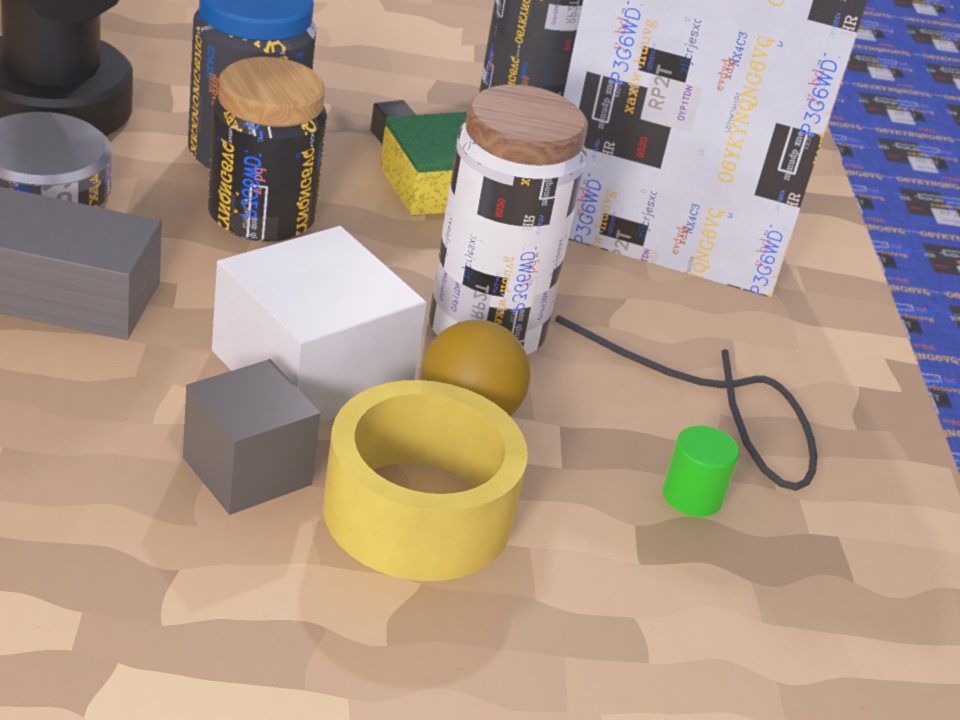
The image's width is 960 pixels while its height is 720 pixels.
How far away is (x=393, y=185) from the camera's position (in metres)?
1.051

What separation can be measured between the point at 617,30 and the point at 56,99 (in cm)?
36.7

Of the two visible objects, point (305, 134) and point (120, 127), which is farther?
point (120, 127)

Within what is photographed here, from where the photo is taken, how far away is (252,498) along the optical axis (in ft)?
2.578

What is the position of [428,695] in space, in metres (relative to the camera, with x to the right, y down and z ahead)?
(-0.024, 0.153, 0.710)

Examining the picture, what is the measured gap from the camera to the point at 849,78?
2.921m

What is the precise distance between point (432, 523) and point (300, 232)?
0.302 metres

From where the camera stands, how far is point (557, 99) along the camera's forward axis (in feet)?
2.850

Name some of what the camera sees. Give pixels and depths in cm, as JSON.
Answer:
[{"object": "cylinder", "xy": [700, 471], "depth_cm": 81.5}]

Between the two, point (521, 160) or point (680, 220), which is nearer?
point (521, 160)

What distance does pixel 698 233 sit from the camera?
3.299 ft

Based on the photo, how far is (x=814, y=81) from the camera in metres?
0.927

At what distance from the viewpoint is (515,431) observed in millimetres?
793

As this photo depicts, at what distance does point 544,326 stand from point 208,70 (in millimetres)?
277

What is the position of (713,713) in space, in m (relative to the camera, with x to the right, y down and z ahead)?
(0.109, 0.165, 0.727)

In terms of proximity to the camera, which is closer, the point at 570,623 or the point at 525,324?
the point at 570,623

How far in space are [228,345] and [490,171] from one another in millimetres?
176

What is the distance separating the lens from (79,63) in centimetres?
102.5
